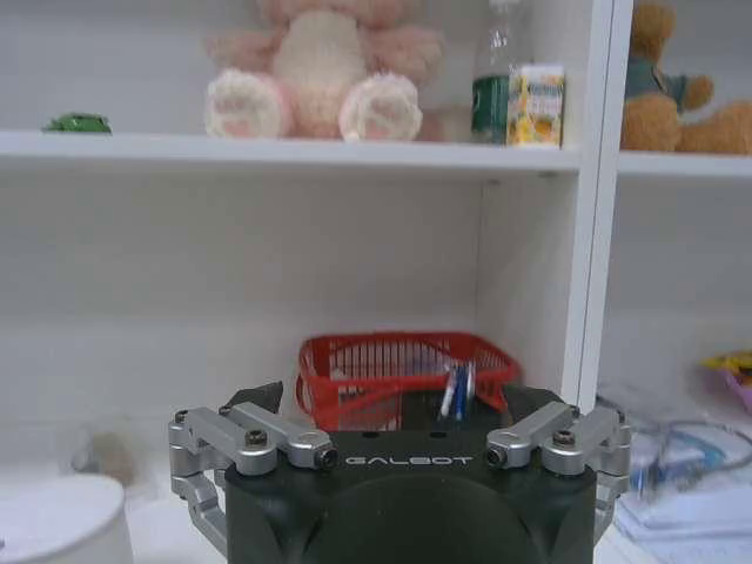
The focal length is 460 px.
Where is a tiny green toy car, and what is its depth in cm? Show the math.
Position in the image: (78, 122)
Opposite edges: (50, 122), (108, 124)
Apparent size = √((108 − 50)² + (124 − 122)²) = 58 px
True size ≈ 4.8 cm
Depth = focal length × true size ÷ apparent size = 460 × 4.8 ÷ 58 = 38.1 cm
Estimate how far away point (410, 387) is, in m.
0.475
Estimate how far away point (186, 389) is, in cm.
64.0
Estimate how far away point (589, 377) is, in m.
0.451
